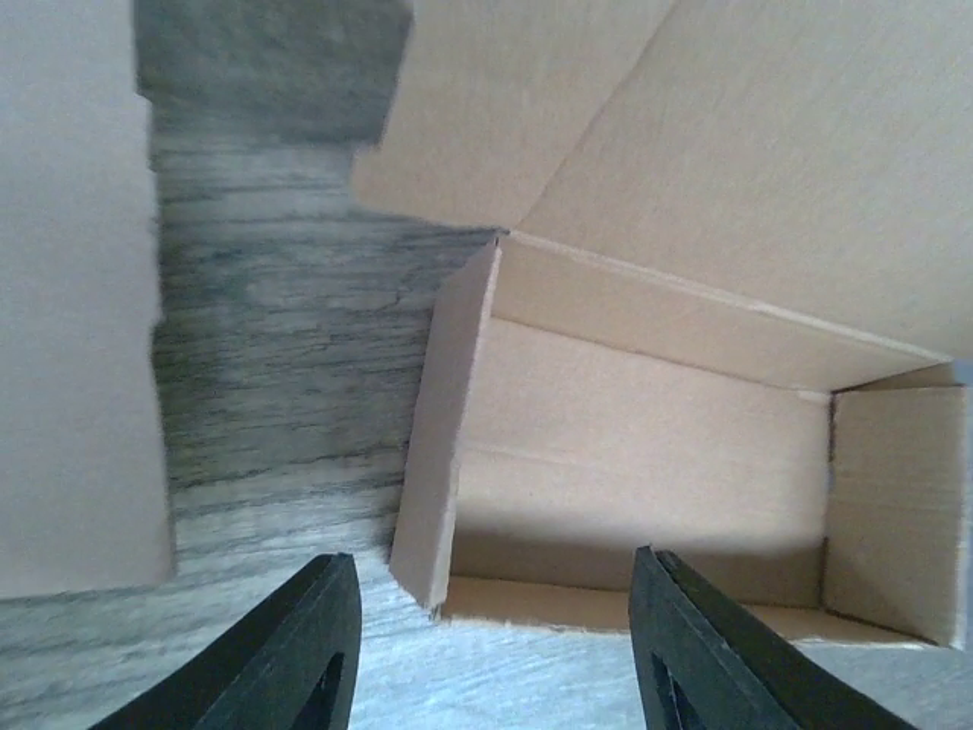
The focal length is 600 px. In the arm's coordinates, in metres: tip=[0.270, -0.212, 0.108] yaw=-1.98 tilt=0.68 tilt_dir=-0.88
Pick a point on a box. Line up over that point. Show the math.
Box: pixel (704, 342)
Spot straight below the gripper: (419, 547)
Error right in the picture ≈ 0.108 m
Error up in the picture ≈ 0.062 m
Picture right, in the arm's axes = (cos(yaw), sin(yaw)) = (cos(-1.98), sin(-1.98)) = (-0.398, -0.917)
Picture up, in the arm's axes = (-sin(yaw), cos(yaw)) = (0.917, -0.398)
Move = error right · picture right + error up · picture up = 0.108 · (-0.398, -0.917) + 0.062 · (0.917, -0.398) = (0.014, -0.124) m
Target = tip + move = (0.270, -0.212) + (0.014, -0.124) = (0.284, -0.336) m
Distance to move = √(0.014² + (-0.124)²) = 0.125 m
Lined up before the move (within 0.02 m)? 0.125 ≥ 0.02, so no
